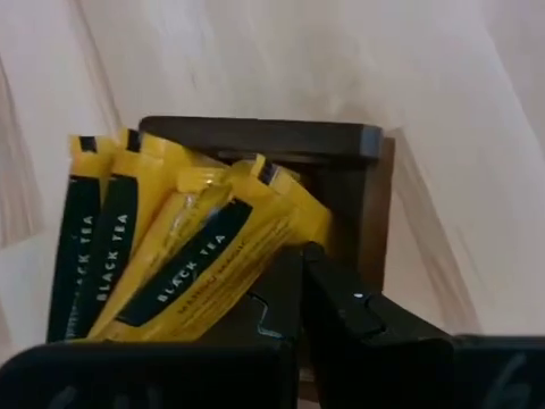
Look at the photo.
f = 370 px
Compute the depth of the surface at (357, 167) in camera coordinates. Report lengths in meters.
It's 0.106 m away.
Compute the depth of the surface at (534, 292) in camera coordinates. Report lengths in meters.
It's 0.140 m away.
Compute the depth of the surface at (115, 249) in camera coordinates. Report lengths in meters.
It's 0.094 m away.
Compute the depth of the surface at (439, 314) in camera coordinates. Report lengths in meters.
It's 0.148 m away.
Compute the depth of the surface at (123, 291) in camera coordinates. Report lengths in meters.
It's 0.092 m away.
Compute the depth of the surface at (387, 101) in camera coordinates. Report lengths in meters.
It's 0.153 m away.
